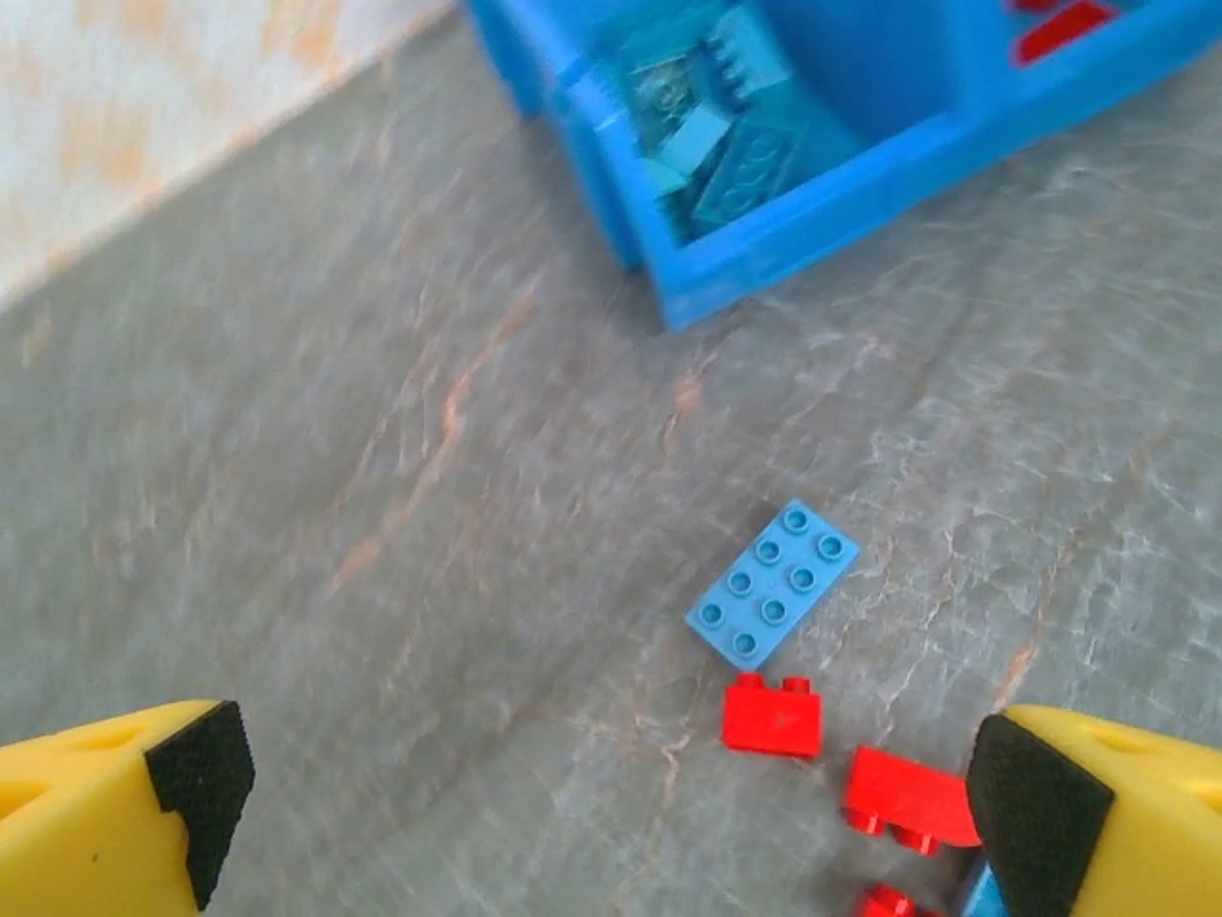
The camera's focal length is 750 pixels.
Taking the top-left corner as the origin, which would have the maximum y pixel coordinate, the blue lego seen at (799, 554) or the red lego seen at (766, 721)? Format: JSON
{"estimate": "the red lego"}
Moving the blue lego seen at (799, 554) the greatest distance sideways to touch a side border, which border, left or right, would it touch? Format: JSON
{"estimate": "left"}
